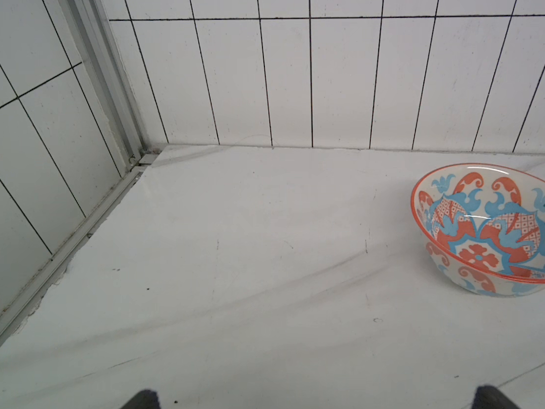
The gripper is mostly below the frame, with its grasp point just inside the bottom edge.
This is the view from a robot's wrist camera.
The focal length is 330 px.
end effector tip to the round bowl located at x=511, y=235 distance: 0.247 m
